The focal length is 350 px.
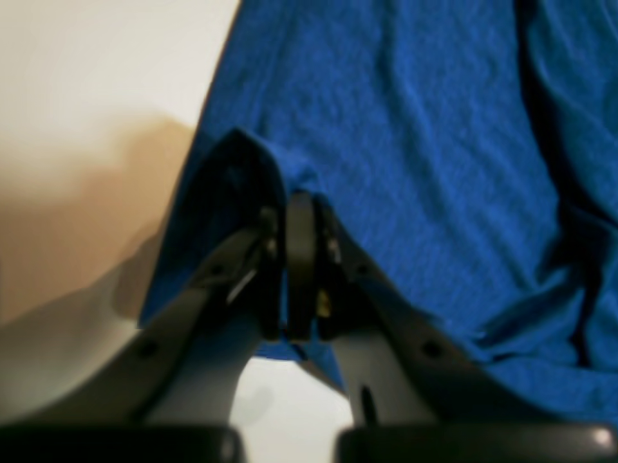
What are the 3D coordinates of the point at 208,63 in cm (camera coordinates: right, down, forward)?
(-4.1, -6.8, 14.0)

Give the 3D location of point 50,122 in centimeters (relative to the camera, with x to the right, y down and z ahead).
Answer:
(-9.3, -3.9, 12.1)

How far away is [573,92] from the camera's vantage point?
0.206 metres

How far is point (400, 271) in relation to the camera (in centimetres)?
17.6

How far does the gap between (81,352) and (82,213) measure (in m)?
0.051

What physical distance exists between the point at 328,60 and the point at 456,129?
0.256ft

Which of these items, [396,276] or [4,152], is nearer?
[4,152]

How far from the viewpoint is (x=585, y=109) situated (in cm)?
20.5

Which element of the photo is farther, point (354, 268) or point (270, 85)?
point (270, 85)

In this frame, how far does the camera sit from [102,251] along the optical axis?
0.127m

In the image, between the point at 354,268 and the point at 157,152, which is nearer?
the point at 354,268

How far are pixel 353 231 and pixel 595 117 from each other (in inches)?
6.49

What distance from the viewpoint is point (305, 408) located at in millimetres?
157

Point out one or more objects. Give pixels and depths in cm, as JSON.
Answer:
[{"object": "t-shirt", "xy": [422, 128], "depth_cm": 17.7}, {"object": "table", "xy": [4, 64], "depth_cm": 11.7}]

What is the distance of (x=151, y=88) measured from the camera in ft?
0.436

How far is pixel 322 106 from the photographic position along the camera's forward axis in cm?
15.8

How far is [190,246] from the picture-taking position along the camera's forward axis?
0.137m

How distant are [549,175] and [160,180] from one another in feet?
0.711
